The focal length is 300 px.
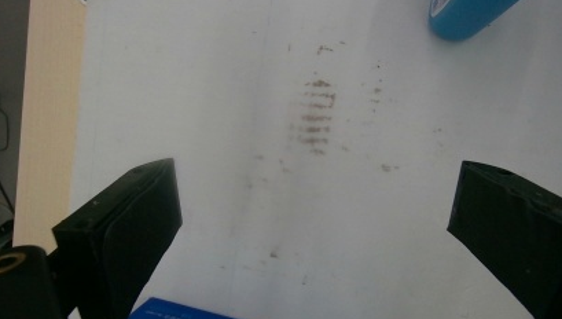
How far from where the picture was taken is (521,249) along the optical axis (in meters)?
0.066

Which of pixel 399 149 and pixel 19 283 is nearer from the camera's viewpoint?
pixel 19 283

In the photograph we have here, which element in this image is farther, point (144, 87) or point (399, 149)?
point (144, 87)

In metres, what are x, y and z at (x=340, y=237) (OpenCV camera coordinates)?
(0.059, 0.078, 0.299)

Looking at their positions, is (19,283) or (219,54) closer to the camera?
(19,283)

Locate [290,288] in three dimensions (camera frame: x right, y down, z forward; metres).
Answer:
(0.010, 0.134, 0.310)

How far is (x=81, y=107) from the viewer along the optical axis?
33.3 cm

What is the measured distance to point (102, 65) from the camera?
32.7 centimetres

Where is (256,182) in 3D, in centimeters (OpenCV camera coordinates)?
(-2.5, 2.3, 30.8)

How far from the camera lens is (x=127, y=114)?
12.84 inches

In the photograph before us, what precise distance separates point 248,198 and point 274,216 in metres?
0.033

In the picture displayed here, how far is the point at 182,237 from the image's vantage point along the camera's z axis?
32.5 cm

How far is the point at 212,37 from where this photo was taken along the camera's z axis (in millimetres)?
306

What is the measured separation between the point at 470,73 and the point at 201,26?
0.872 ft

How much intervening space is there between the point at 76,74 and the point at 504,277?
1.403 feet

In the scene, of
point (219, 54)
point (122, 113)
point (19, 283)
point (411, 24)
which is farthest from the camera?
point (122, 113)

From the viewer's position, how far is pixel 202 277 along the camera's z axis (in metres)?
0.324

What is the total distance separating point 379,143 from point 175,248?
0.243 metres

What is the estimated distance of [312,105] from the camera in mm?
295

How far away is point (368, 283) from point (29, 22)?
49.1 cm

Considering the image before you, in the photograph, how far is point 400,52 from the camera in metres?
0.280

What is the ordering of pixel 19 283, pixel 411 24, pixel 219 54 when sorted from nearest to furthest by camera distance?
1. pixel 19 283
2. pixel 411 24
3. pixel 219 54

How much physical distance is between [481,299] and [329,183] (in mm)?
183
